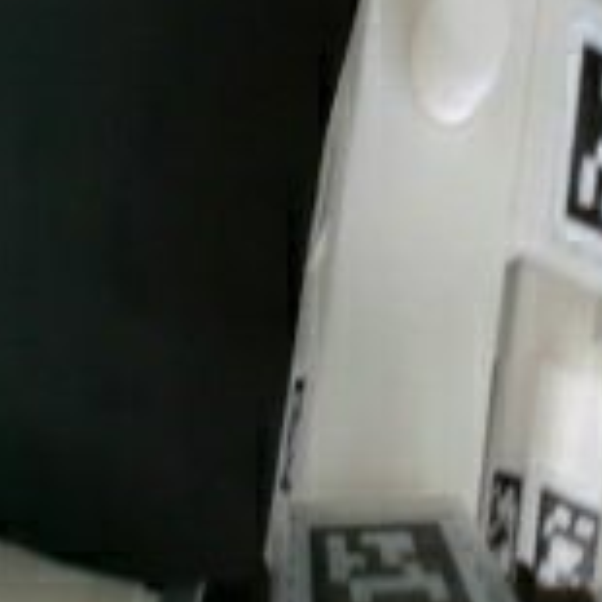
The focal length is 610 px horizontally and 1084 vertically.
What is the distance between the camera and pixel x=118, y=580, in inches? About 9.8 inches
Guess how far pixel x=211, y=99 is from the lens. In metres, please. About 0.214 metres
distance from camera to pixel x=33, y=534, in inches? About 9.7 inches
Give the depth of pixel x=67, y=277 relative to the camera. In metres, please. About 0.228 metres
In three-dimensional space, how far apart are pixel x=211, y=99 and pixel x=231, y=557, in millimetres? About 101 millimetres
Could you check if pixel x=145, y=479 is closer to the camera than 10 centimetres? Nope
